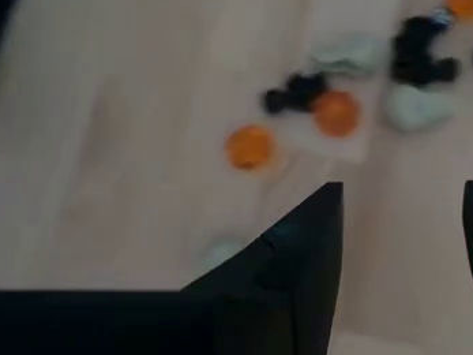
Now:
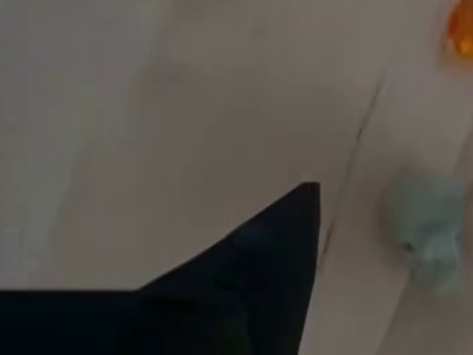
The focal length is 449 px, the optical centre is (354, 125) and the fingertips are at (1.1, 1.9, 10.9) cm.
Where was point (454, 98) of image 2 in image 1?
[241, 191]
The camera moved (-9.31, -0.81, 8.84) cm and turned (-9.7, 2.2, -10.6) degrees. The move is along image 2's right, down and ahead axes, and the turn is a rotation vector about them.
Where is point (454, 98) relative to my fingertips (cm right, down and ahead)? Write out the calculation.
In image 1: (241, 191)
Lens distortion: small
Without the rotation = (241, 191) rotated by (9.7, -2.2, 10.6) degrees = (220, 92)
Disparity in x = 220 − 454 = -234 px
Pixels from centre = 220 − 354 = -134 px
Depth = (focal length × move right − pixels from centre × move ahead) ÷ disparity = (449 × (-9.31) − (-134) × 8.84) ÷ (-234) = (-4180.19 − (-1184.56)) ÷ (-234) = -2995.63 ÷ (-234) = 12.8 cm
Right of the camera = (x − centre x) × depth ÷ focal length = (454 − 354) × 12.8 ÷ 449 = 2.9 cm
Down from the camera = (y − centre y) × depth ÷ focal length = (98 − 125) × 12.8 ÷ 449 = -0.8 cm
From the fingertips = (right, down, depth) − fingertips = (2.9, -0.8, 12.8) − (1.1, 1.9, 10.9) = (1.8, -2.7, 1.9) cm
Would closing now pinch that exact spot? no
